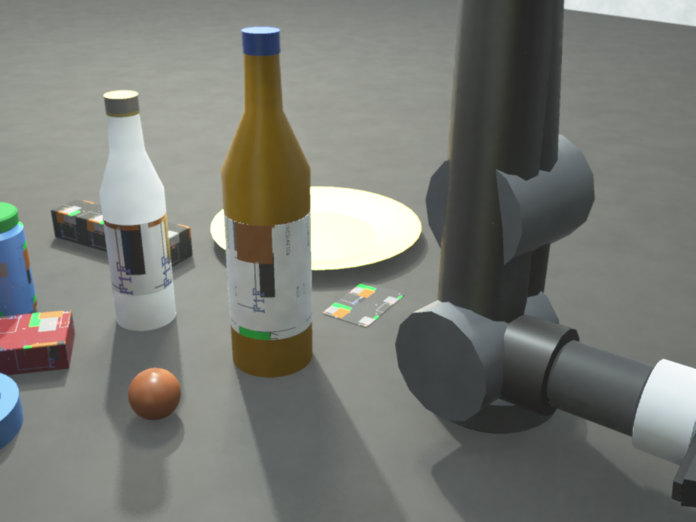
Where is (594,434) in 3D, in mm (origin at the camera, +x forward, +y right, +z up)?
(640, 202, -143)

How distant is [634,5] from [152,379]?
257.6cm

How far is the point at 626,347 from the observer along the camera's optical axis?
2.500 feet

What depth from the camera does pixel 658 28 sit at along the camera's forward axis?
2.52 meters

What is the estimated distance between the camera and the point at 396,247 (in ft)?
3.05

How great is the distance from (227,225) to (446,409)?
23.9 centimetres

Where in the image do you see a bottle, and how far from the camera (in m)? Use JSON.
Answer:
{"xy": [267, 223], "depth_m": 0.643}

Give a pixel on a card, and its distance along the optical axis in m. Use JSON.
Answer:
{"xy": [363, 304], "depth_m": 0.833}

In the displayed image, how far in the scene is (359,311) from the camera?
82.0 centimetres

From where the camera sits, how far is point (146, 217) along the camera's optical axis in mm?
734

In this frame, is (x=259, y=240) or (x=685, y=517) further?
(x=259, y=240)

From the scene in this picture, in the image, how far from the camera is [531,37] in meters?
0.53

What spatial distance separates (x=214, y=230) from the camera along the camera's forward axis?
965 millimetres

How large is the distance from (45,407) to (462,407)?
35.4 cm

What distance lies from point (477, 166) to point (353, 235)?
1.465 ft

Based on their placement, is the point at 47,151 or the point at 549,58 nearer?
the point at 549,58

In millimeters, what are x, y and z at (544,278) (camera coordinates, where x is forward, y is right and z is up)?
(624, 158, -14)

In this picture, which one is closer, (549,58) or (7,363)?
(549,58)

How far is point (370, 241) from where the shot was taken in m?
0.97
